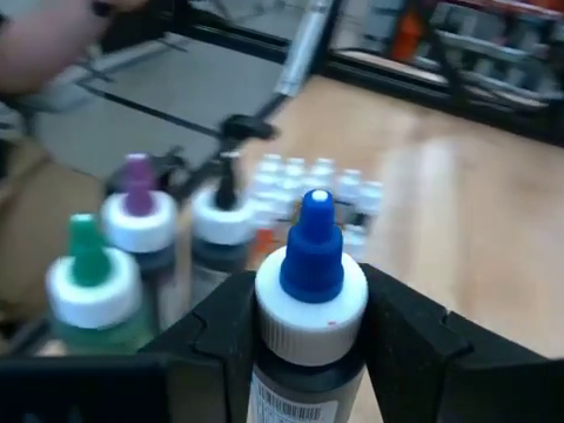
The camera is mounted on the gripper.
Quick question, how long is the purple-tipped, in inches? Leave out the unit. Answer: 1.0
What is the depth value of the green-tipped bottle located at column 100, row 322, in inches? Leave out the unit. Answer: 5.1
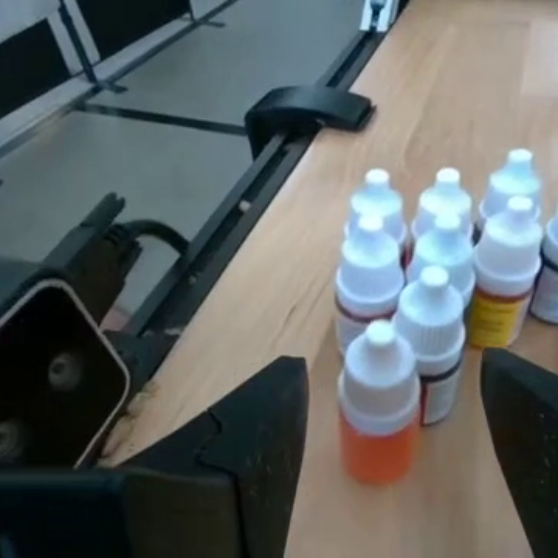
What is the depth value of the white cap located at column 378, row 378, in inches? Leave out the unit. Answer: 3.9
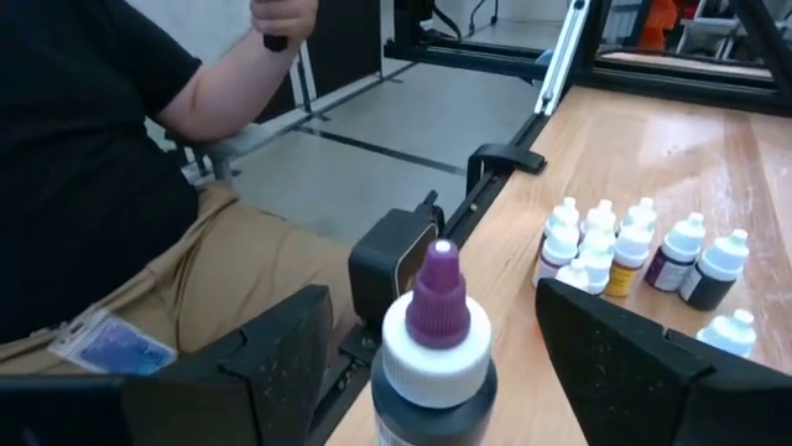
What is the depth value of the white cap located at column 683, row 240, in inches? Leave out the unit. Answer: 8.4
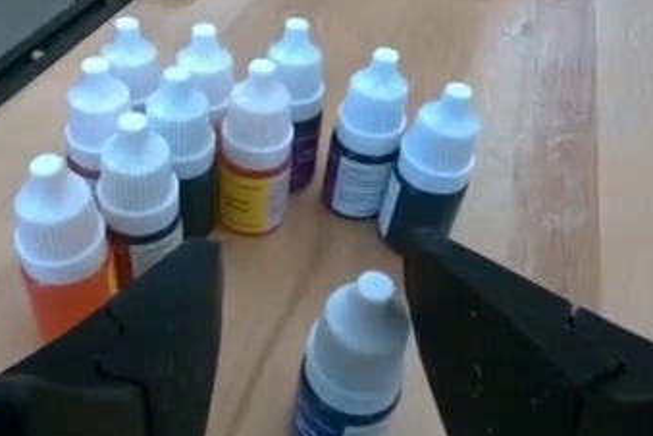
What is the depth value of the white cap located at column 62, row 232, in inches? Leave out the unit. Answer: 4.6
